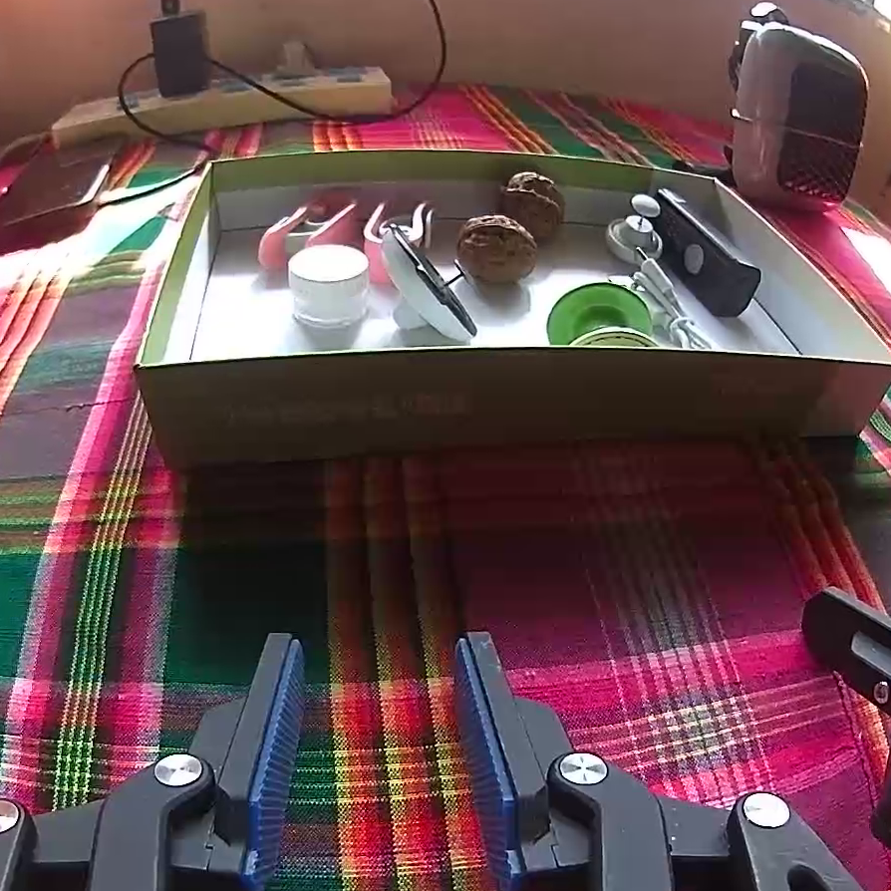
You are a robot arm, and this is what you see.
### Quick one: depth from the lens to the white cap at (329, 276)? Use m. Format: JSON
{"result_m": 0.188}

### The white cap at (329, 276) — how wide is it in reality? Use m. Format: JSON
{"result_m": 0.026}

